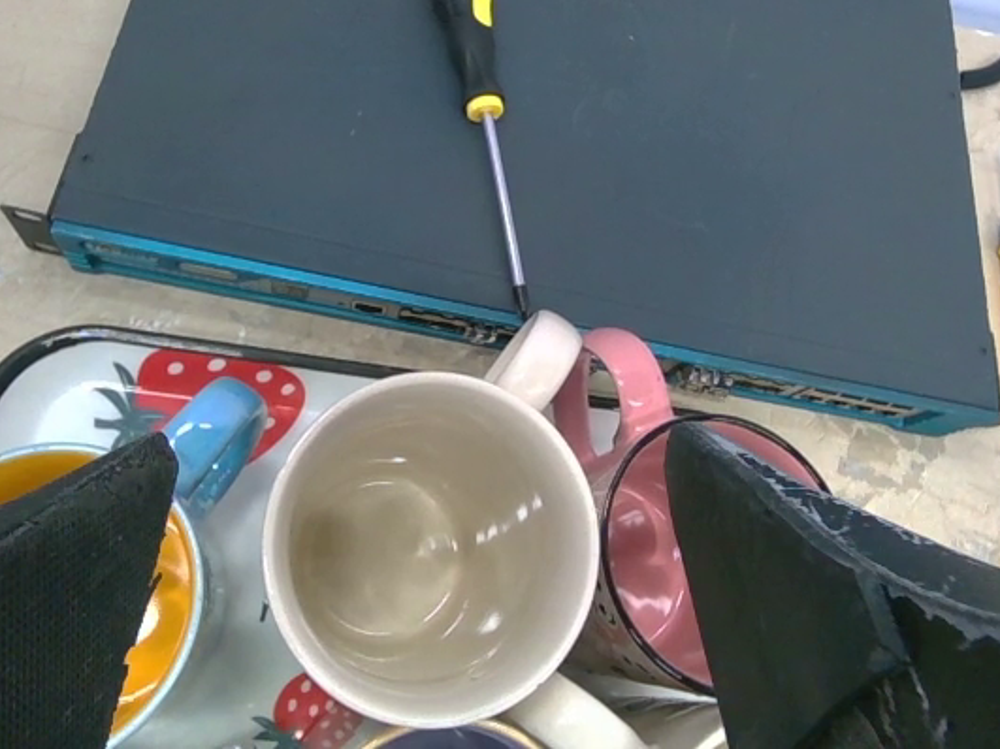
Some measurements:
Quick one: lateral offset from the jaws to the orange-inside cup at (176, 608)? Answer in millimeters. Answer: I need to move sideways to line up with the orange-inside cup at (176, 608), and the move is 73 mm left.
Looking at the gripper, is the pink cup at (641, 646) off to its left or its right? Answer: In this image, the pink cup at (641, 646) sits on the gripper's right.
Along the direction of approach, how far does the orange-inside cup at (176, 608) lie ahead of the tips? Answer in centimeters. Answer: For the fingertips to be even with the orange-inside cup at (176, 608), the arm must advance 0.7 cm.
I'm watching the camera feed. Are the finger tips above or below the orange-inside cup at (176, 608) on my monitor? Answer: In the photo, the finger tips are above the orange-inside cup at (176, 608).
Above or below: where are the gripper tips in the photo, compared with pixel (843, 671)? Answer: The gripper tips appear above pixel (843, 671) in the photo.
